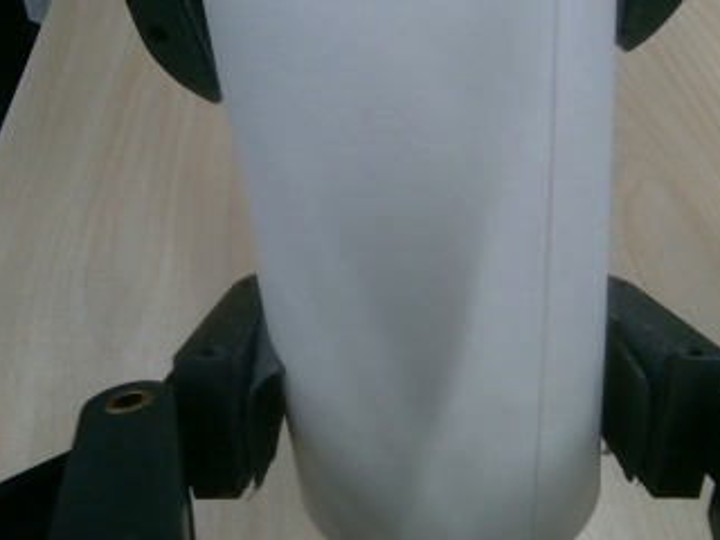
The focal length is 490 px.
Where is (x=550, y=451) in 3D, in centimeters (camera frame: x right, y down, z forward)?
(2.3, 2.1, 5.7)

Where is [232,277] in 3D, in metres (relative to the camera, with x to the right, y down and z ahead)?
(-0.043, 0.003, 0.170)

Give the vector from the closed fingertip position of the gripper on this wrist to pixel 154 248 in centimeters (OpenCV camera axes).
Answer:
(-8.8, -1.4, 6.6)

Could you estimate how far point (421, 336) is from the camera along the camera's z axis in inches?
2.01

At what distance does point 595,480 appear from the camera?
65 mm

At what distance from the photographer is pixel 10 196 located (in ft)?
0.637

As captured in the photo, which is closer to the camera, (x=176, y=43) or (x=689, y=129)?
(x=176, y=43)

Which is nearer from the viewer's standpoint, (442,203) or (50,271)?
(442,203)

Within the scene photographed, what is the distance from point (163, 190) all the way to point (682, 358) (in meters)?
0.182

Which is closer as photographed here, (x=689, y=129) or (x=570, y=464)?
(x=570, y=464)

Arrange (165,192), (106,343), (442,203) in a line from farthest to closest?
(165,192) > (106,343) > (442,203)

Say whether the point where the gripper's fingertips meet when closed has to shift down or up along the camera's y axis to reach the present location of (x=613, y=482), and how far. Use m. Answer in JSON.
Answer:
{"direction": "down", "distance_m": 0.052}

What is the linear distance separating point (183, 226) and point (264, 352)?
0.428 ft

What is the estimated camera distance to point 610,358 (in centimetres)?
7.0

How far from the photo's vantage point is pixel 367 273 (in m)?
0.050

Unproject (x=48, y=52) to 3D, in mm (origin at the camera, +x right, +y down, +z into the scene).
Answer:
(-148, -103, 239)

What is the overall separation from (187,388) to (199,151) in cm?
16.0

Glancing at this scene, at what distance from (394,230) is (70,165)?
197 mm

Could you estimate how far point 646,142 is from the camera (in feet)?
0.632

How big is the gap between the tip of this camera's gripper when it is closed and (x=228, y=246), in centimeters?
9.1

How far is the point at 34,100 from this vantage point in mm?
222

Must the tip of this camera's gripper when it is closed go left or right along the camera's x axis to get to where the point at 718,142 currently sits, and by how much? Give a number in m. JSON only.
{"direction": "right", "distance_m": 0.132}

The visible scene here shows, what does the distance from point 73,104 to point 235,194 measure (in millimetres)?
94

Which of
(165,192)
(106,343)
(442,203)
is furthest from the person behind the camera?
(165,192)

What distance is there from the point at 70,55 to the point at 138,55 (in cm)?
3.2

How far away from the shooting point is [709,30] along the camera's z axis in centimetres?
22.8

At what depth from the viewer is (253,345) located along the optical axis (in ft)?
0.216
